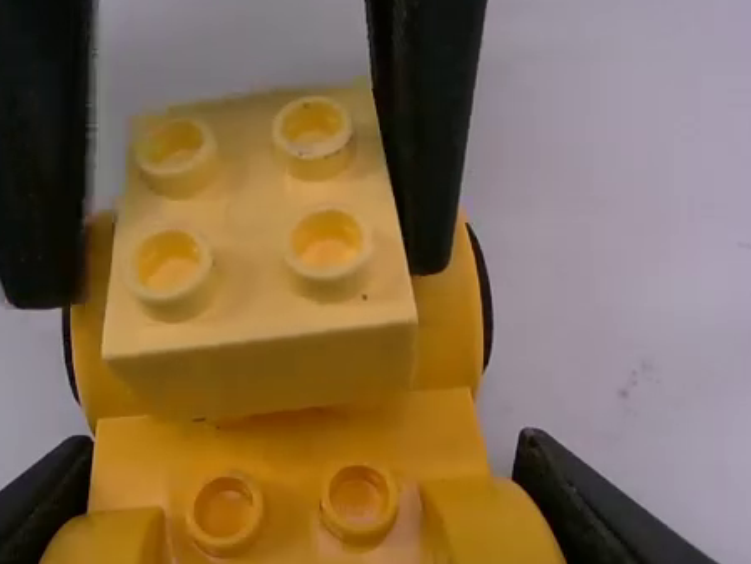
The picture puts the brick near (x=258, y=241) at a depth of 7.4 centimeters.
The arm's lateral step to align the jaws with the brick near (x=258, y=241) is 0.5 centimeters left.
